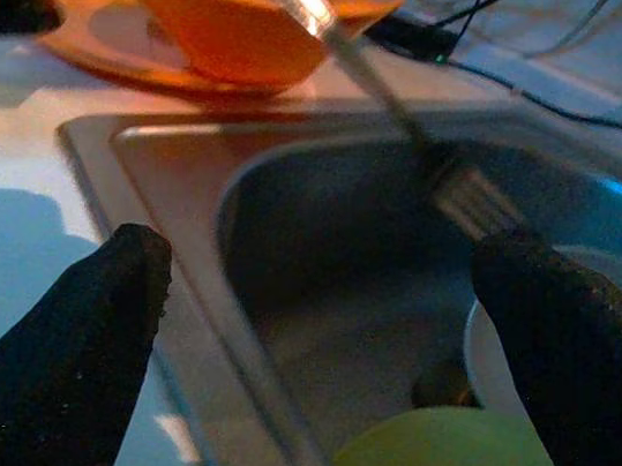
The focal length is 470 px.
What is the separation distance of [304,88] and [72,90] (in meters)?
0.17

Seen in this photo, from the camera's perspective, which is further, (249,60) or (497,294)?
(249,60)

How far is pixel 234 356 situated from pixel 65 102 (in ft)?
0.66

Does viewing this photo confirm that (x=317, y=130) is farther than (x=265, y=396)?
Yes

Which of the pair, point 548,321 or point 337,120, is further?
point 337,120

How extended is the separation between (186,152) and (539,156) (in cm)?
31.8

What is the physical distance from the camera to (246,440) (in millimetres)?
125

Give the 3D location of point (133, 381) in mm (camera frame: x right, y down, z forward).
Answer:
(-30, 25, 79)

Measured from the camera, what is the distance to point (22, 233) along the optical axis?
0.571 ft

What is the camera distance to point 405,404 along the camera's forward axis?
373 mm

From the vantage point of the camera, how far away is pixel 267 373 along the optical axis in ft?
0.47

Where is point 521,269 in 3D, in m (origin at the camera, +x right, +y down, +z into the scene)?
(0.039, 0.007, 0.087)

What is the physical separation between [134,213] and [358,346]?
0.27 m

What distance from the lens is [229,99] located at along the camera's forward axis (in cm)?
30.5

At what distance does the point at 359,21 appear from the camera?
26.8 centimetres

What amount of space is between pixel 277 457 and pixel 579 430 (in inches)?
3.01

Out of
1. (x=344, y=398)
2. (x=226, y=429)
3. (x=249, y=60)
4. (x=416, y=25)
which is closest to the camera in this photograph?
(x=226, y=429)

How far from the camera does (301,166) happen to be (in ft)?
0.95

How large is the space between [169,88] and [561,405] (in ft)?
0.96

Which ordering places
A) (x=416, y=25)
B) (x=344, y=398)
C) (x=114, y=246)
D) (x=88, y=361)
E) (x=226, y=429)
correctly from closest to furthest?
1. (x=88, y=361)
2. (x=114, y=246)
3. (x=226, y=429)
4. (x=344, y=398)
5. (x=416, y=25)

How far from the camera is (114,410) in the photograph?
2.85 inches

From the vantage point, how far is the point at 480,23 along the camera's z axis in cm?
54.9

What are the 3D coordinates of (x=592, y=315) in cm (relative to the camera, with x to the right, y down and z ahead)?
(4.2, 1.2, 7.1)
